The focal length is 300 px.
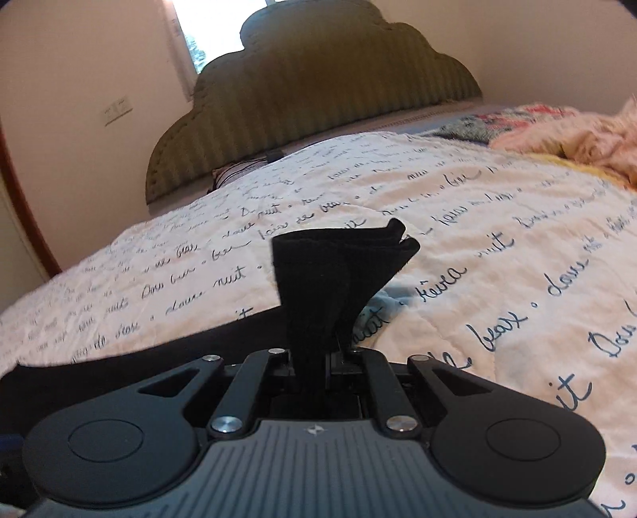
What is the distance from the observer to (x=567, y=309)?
0.13m

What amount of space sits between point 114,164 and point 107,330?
4.274ft

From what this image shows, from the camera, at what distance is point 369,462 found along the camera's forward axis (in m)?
0.05

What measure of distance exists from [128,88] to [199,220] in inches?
46.07

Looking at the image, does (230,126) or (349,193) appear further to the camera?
(230,126)

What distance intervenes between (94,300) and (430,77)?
6.099ft

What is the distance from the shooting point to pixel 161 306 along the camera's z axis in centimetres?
28.1

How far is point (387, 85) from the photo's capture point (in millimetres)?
1349

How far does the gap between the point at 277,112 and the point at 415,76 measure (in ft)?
2.73

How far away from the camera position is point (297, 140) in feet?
4.45

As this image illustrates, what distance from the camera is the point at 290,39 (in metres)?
1.11

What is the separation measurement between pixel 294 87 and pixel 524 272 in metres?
1.40

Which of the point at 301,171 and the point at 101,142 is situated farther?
the point at 101,142

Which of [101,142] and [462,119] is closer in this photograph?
[462,119]

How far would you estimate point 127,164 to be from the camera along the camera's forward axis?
1.18 m

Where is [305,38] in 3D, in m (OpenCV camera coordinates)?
(-0.057, -1.124, 1.130)

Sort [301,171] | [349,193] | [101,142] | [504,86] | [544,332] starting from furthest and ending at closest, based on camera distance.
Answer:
[504,86]
[101,142]
[301,171]
[349,193]
[544,332]

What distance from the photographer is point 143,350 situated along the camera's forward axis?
0.22 m

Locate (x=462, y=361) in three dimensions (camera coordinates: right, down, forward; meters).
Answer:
(0.076, 0.049, 0.137)

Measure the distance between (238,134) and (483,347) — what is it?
1383 mm

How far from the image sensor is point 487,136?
58.9 centimetres

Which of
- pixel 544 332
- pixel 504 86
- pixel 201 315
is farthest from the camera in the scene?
pixel 504 86

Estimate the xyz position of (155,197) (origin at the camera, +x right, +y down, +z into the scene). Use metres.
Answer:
(-0.786, -0.341, 1.254)
